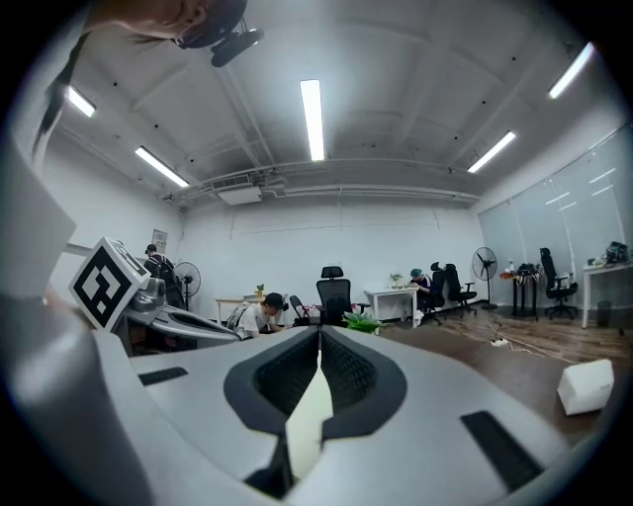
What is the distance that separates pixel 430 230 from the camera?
117.98 inches

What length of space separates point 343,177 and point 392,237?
174.4 centimetres

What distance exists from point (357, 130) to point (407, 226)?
2.27 metres

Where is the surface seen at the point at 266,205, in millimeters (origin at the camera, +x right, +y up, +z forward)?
(-1265, 1139, 3327)

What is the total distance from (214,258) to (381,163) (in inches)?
180.36

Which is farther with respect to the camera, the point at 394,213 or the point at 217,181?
the point at 394,213

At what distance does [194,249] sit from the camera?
10.774ft

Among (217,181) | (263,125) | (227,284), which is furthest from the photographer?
(227,284)

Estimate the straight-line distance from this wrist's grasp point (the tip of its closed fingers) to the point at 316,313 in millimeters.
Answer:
2759

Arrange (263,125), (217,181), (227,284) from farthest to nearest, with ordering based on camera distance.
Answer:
(227,284), (217,181), (263,125)

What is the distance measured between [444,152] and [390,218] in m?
2.24

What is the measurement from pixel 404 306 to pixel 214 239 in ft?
15.28

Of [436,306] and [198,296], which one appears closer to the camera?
[436,306]

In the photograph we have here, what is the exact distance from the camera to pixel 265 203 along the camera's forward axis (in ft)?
10.95

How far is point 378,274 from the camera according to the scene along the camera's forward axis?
115.14 inches

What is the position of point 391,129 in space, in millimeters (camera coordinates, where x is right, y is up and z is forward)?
(1386, 2408, 2259)

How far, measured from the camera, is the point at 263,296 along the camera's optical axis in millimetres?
2392

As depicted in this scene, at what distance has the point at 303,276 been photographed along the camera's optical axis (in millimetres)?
3009

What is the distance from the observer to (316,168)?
2935 mm

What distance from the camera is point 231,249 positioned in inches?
126.07

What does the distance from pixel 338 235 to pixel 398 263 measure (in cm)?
138.8

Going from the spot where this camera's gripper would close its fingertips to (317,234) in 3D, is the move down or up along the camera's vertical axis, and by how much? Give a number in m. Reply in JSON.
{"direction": "up", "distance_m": 0.444}

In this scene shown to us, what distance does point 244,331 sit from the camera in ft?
4.61

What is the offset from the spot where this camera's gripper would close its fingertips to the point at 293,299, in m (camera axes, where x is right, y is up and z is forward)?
(-0.388, -0.639, 2.023)

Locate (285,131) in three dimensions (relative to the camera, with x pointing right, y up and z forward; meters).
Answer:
(-0.629, 2.199, 2.232)

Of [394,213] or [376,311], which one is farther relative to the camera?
[394,213]

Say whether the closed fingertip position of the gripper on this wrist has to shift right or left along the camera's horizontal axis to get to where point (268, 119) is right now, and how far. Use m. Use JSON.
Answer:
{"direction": "left", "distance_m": 0.855}
